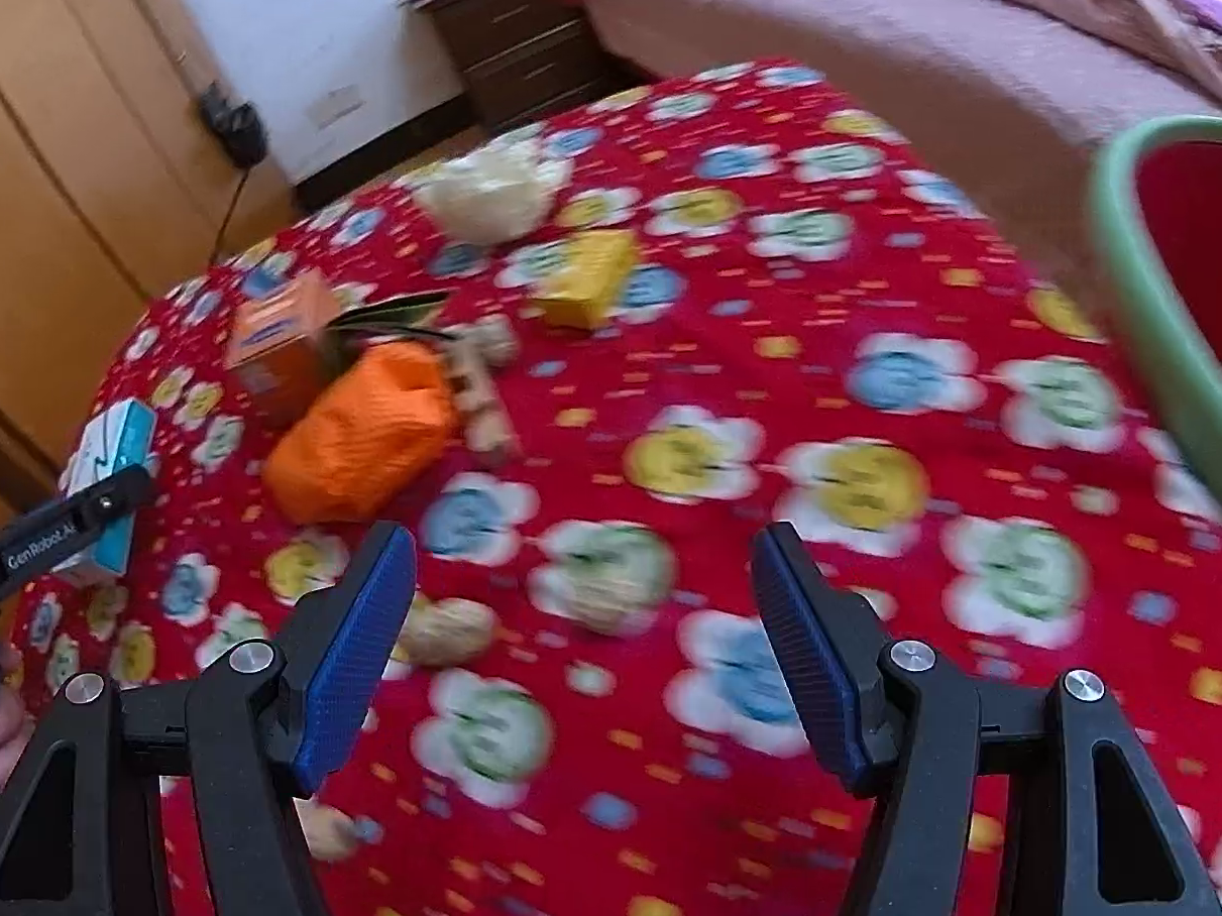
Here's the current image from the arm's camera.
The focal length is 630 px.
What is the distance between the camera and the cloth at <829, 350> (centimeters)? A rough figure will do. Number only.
19

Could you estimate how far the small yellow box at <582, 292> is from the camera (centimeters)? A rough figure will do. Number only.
23

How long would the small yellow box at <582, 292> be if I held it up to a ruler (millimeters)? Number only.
45

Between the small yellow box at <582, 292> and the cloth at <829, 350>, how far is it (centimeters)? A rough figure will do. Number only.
9

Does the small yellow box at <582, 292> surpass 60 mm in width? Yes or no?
no

